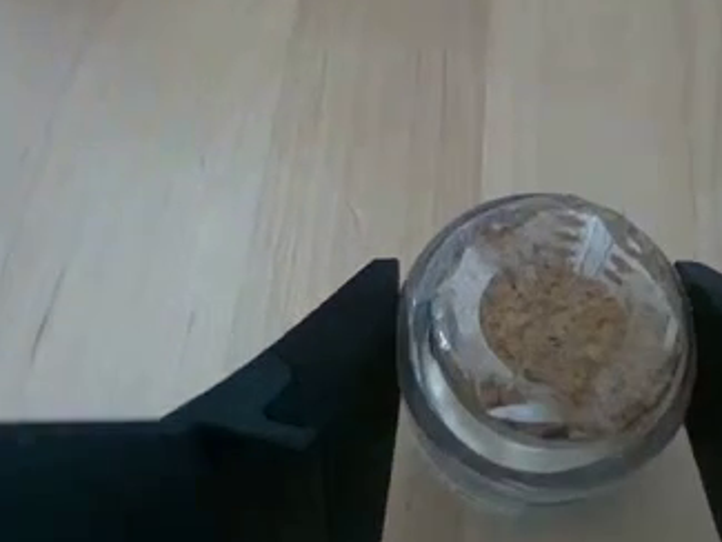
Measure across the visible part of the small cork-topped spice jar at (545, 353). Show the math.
True size: about 3.5 cm
Edge pixels: (526, 197), (564, 501)
Apparent size = sqrt((564 - 526)^2 + (501 - 197)^2) = 306 px
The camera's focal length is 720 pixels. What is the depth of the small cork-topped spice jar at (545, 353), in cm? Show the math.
Depth = focal length * true size / apparent size = 720 * 3.5 / 306 = 8.2 cm
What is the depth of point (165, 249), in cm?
14.6
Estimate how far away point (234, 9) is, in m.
0.17
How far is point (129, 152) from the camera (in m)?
0.15
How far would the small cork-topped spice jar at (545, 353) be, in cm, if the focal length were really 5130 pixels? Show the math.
Depth = focal length * true size / apparent size = 5130 * 3.5 / 306 = 58.7 cm
